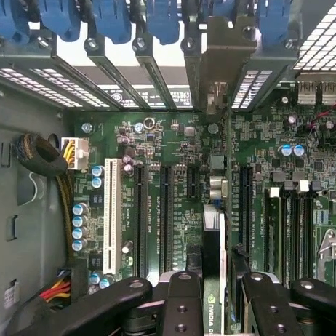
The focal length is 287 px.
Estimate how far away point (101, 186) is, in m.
0.222
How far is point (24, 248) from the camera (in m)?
0.177
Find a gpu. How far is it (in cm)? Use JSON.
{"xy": [215, 227], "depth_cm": 13.3}
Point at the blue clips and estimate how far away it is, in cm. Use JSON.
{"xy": [163, 16], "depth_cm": 10.7}
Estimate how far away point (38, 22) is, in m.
0.115
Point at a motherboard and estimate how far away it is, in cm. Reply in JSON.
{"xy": [319, 190], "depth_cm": 20.4}
